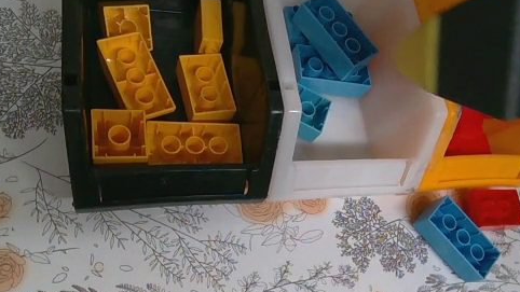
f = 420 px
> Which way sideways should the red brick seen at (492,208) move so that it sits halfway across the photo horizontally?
left
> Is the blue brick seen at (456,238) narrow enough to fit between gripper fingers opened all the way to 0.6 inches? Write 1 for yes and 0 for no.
0
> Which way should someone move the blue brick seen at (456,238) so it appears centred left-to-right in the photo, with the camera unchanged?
left
